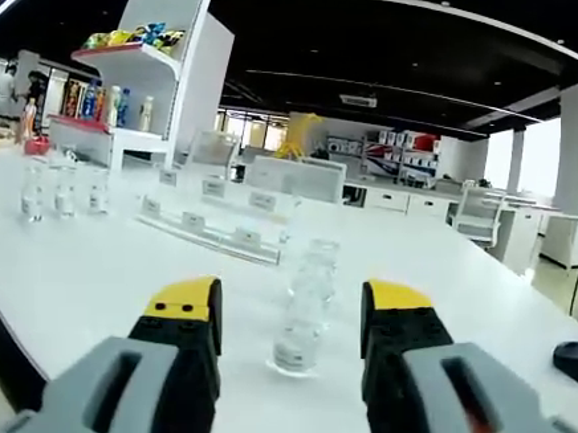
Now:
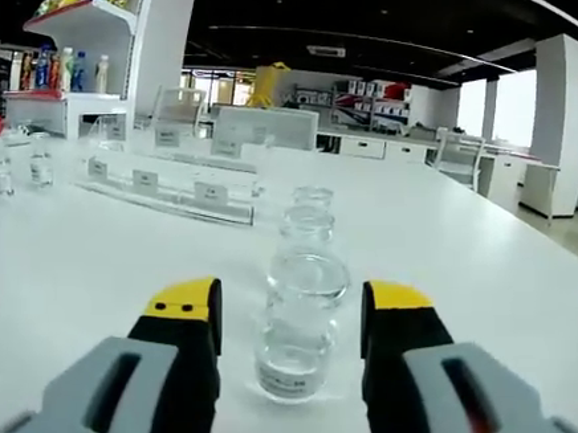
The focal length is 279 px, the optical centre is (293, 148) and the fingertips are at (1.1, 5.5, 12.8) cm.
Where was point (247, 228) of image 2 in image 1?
[273, 267]
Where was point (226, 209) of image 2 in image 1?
[258, 251]
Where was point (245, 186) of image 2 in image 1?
[275, 233]
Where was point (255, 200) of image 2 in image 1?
[282, 245]
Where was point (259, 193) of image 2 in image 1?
[286, 240]
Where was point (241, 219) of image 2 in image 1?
[270, 259]
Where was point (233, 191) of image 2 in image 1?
[266, 237]
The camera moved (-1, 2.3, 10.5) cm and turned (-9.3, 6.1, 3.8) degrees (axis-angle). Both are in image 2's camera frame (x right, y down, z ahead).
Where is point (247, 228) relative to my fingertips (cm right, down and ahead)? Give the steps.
Match in image 1: (273, 267)
Lens distortion: small
Without the rotation = (273, 267) rotated by (9.3, -6.1, -3.8) degrees = (251, 220)
Parallax in y = 220 - 228 = -8 px, too small to triangulate
Estimated depth ≈ 35.9 cm
Right of the camera ≈ -6.2 cm
Down from the camera ≈ 10.7 cm
From the fingertips = (right, down, depth) - fingertips = (-6.2, 10.7, 35.9) - (1.1, 5.5, 12.8) = (-7.3, 5.2, 23.1) cm
Would the fingertips close on that exact spot? no
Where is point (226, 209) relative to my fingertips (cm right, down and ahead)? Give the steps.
Match in image 1: (258, 251)
Lens distortion: small
Without the rotation = (258, 251) rotated by (9.3, -6.1, -3.8) degrees = (235, 206)
Parallax in x = 235 - 226 = 9 px, too small to triangulate
Estimated depth ≈ 36.9 cm
Right of the camera ≈ -9.3 cm
Down from the camera ≈ 8.5 cm
From the fingertips = (right, down, depth) - fingertips = (-9.3, 8.5, 36.9) - (1.1, 5.5, 12.8) = (-10.4, 3.0, 24.1) cm
Would the fingertips close on that exact spot? no
